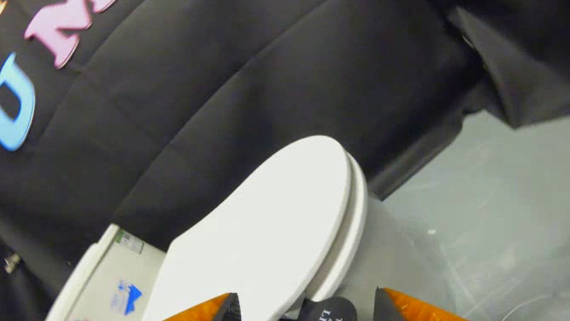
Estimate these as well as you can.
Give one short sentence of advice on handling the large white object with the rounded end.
Approach its rounded edge slowly and grip it gently, so that it isn't knocked or scratched.

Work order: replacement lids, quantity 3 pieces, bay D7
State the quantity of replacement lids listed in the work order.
3 pieces

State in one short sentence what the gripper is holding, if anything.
The gripper doesn't appear to be holding anything, as its orange fingers are apart with nothing clearly grasped between them.

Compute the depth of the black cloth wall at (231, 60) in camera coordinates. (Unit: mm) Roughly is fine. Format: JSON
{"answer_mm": 630}

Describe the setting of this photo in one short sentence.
It is an area with a smooth grey floor and a black cloth backdrop that has colourful letters on it.

